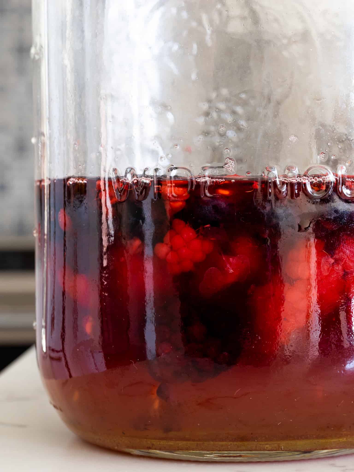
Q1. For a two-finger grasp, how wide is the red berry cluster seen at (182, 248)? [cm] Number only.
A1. 1.5

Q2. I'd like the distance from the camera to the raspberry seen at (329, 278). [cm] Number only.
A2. 22.3

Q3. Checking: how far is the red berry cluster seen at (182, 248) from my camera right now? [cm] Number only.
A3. 22.1

